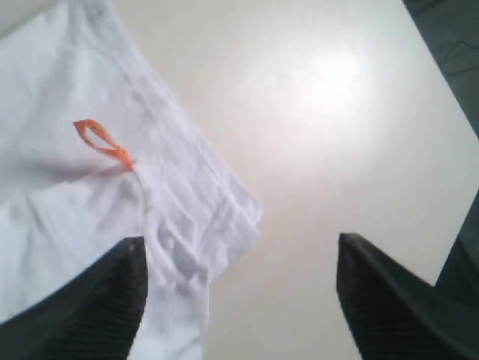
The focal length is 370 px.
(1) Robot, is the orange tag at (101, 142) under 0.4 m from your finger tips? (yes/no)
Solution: yes
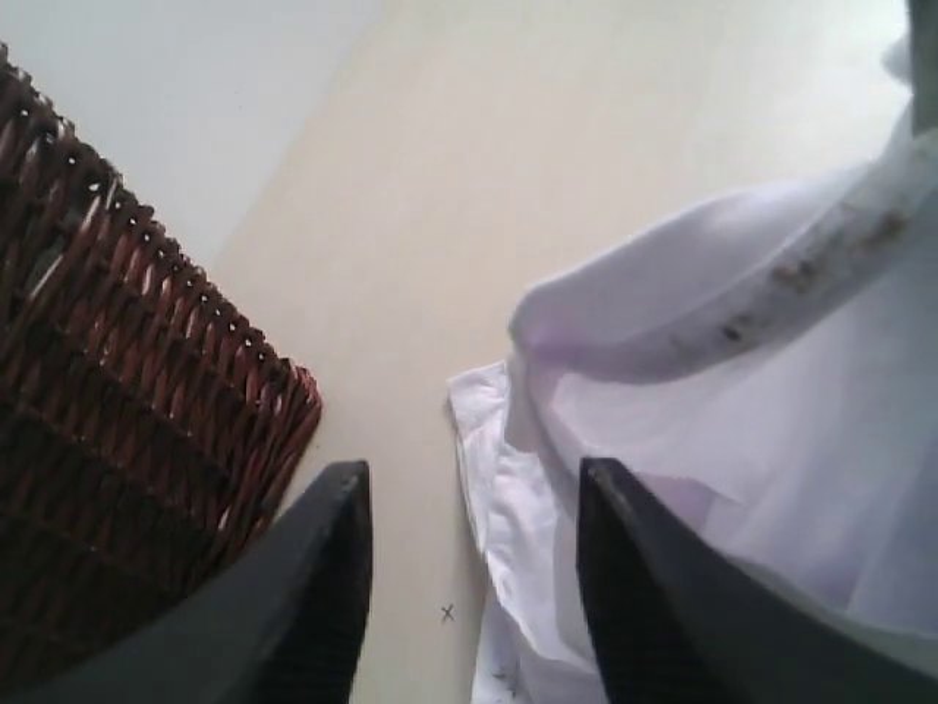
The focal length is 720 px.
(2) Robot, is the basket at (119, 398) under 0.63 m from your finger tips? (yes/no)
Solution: yes
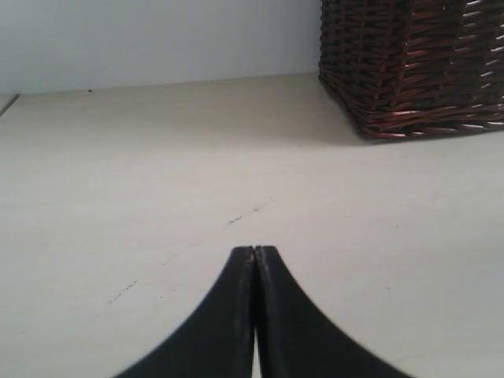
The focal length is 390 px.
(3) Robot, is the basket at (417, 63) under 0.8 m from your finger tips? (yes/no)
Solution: yes
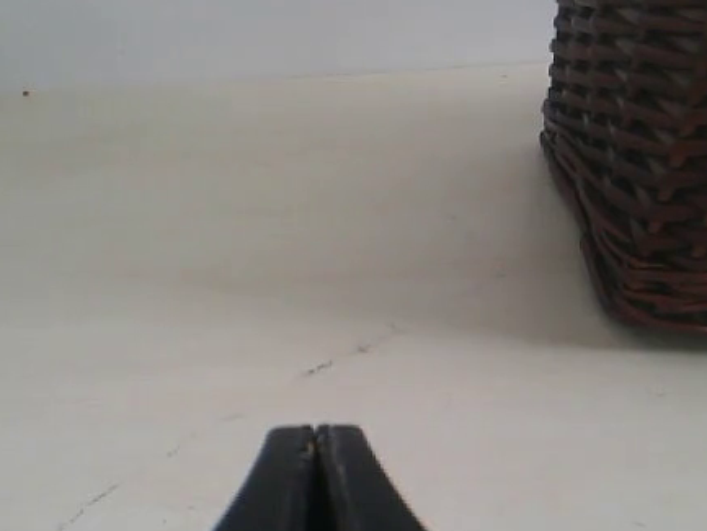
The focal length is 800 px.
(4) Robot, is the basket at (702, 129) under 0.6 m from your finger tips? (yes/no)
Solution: yes
